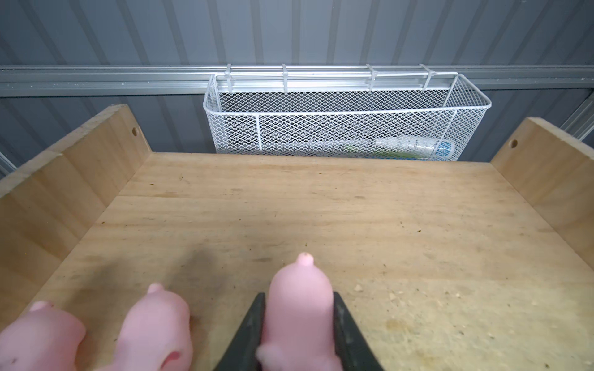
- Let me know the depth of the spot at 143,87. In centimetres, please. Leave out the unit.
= 31.3
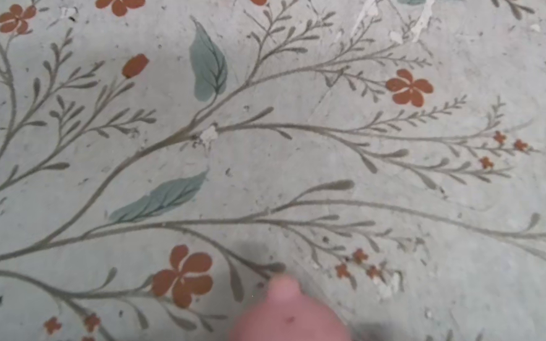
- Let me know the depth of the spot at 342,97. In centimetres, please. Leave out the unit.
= 13.3
